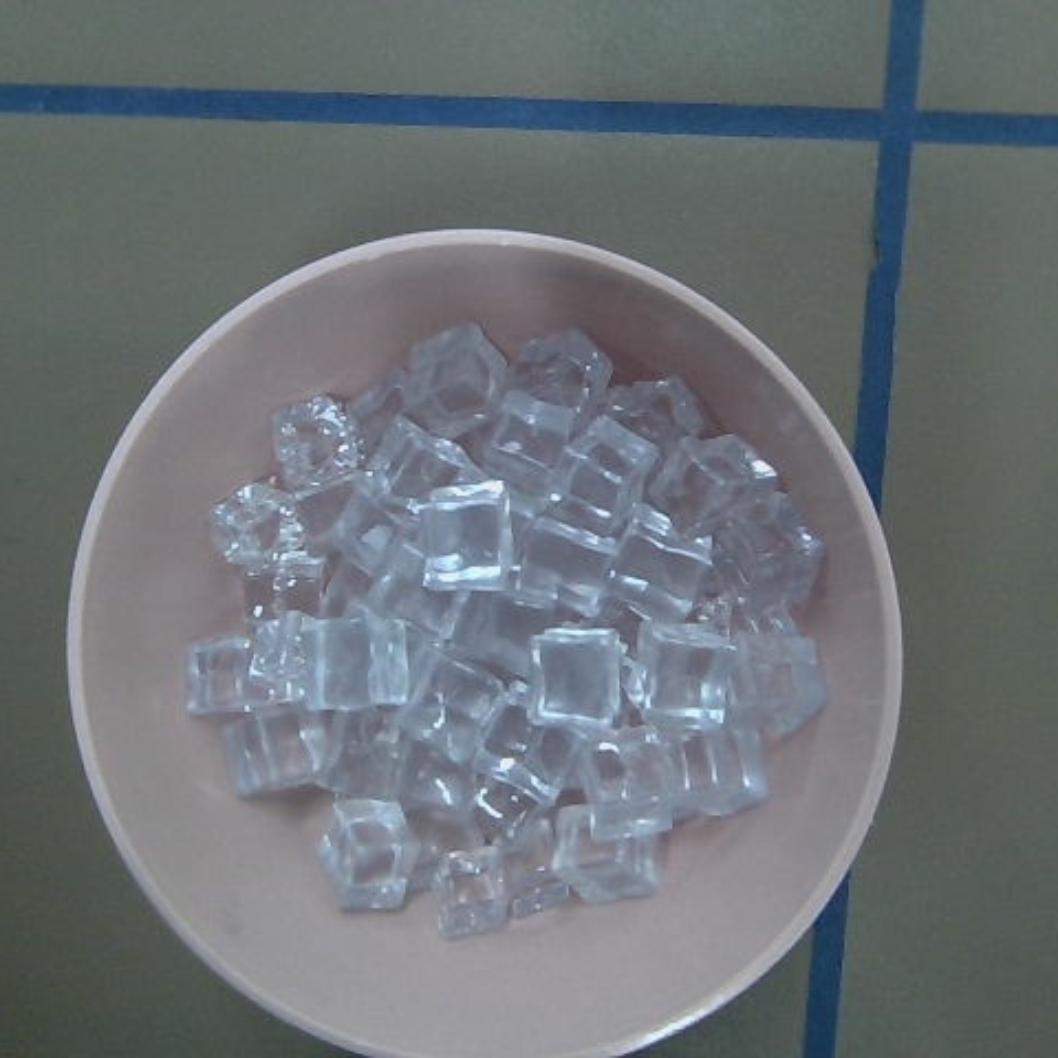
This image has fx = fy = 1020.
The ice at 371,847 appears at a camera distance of 12 in.
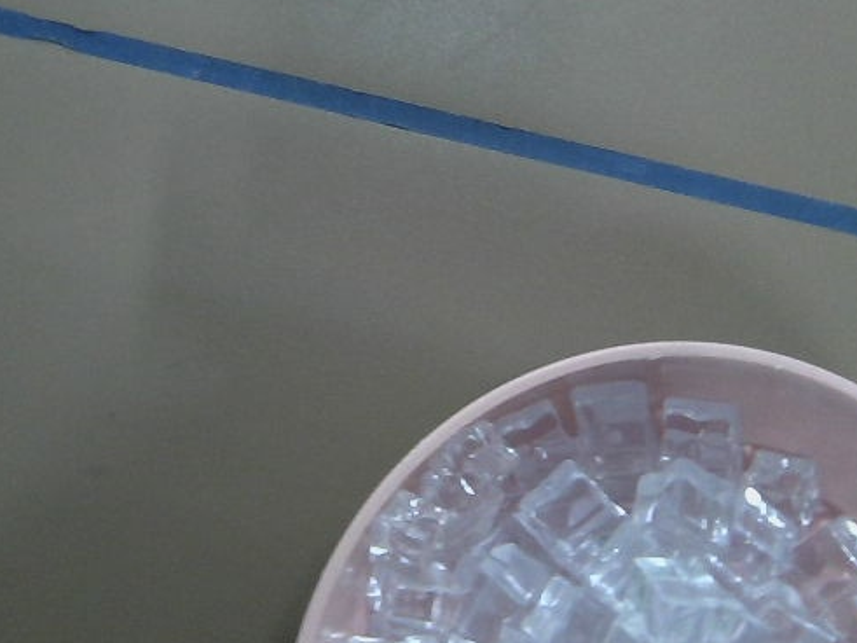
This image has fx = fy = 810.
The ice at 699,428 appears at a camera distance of 10 in.
